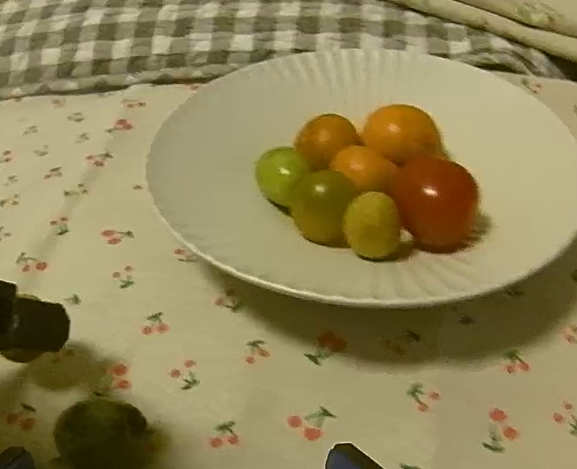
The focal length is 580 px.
Q1. closest to cam between the point at 122,433 and the point at 466,272?
A1. point at 122,433

Q2. Give me the range from the camera to the point at 536,393. (Unit: mm) Leave out the unit.
A2. 208

Q3. dist the point at 536,393 to the point at 122,433? (Unit: mm) Leave out the unit.
A3. 154

Q4. How far away does the point at 171,310 sit from the point where this was shot? (Unit: mm) Leave out the unit.
A4. 254

Q5. Of the point at 25,245 and the point at 115,438, which one is farther from the camera?
A5. point at 25,245

Q6. Let me know the depth of the point at 253,300. (Unit: mm) Leave out the unit.
A6. 255

